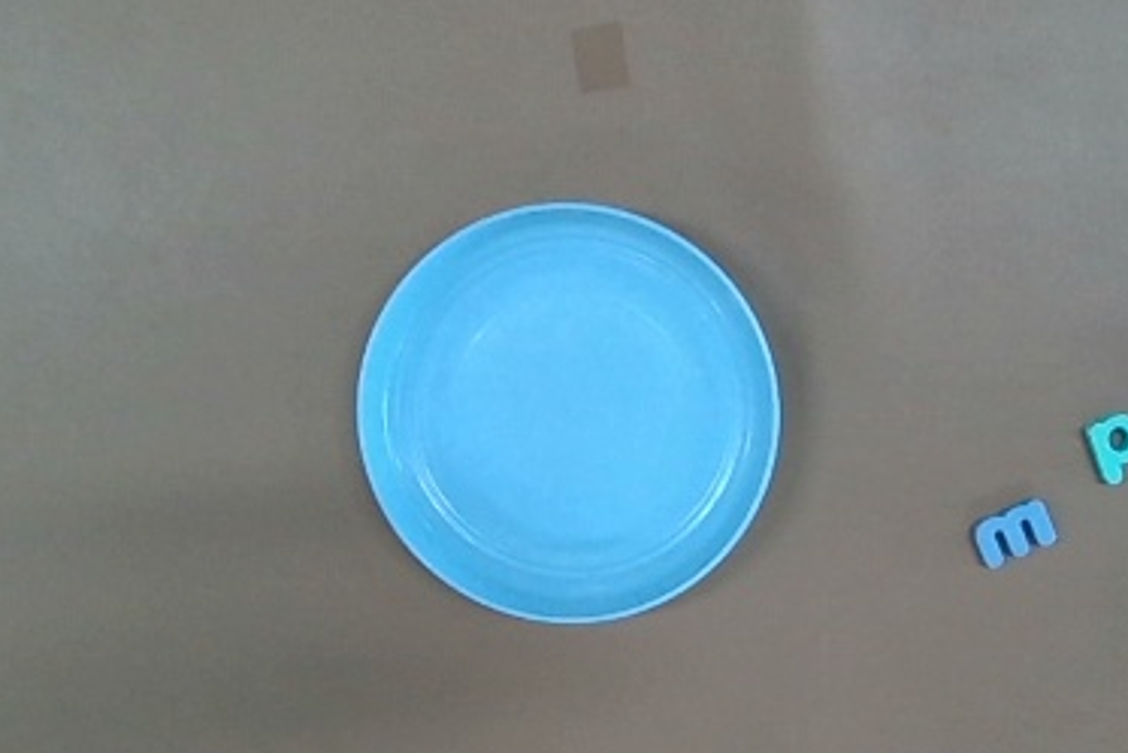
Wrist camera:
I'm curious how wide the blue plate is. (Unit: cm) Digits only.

20

